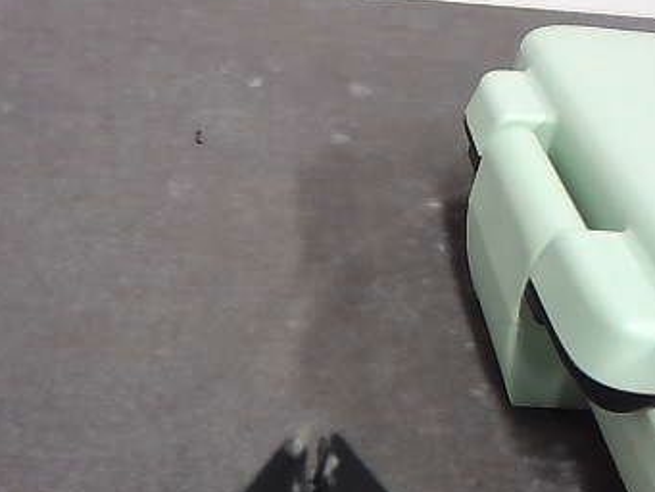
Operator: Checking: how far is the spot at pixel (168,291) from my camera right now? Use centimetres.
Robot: 34.2
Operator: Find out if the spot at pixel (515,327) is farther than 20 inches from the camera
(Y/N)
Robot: N
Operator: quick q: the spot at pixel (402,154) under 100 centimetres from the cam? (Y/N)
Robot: Y
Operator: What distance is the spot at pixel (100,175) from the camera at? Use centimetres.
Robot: 41.3
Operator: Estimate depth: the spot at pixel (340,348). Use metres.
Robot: 0.324
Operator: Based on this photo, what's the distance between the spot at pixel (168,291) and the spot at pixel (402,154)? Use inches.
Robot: 6.8
